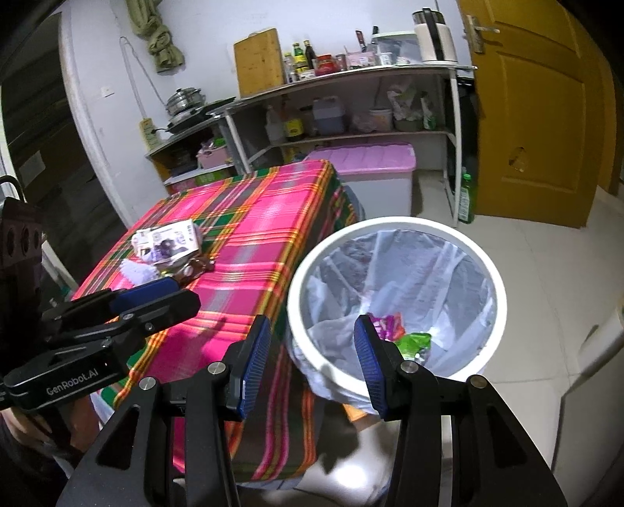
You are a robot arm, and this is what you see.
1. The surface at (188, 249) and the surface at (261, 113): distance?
126.7 centimeters.
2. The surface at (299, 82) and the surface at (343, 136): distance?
42.6 centimeters.
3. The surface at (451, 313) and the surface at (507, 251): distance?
78.8 centimeters.
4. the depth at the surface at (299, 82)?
74.2 centimeters.
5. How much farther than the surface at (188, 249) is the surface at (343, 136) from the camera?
81.7 centimeters.
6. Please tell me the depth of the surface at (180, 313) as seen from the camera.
12.8 centimeters.
